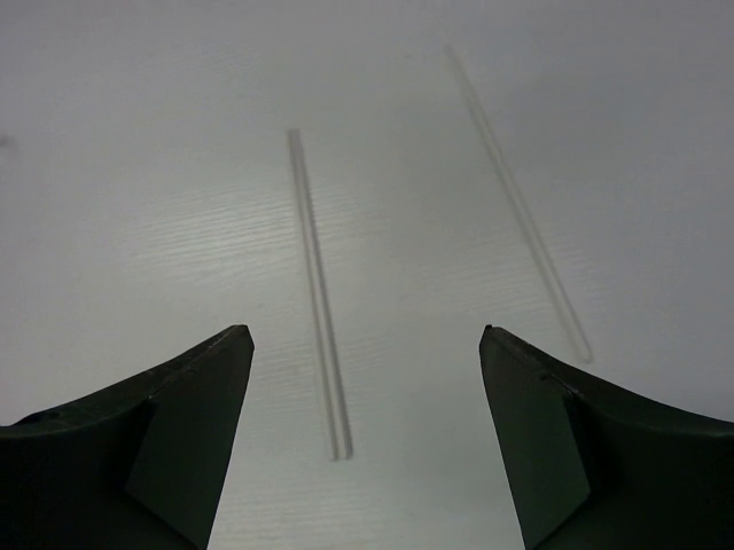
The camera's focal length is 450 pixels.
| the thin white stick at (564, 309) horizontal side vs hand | Right. |
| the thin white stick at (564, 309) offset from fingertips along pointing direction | 90 mm. |
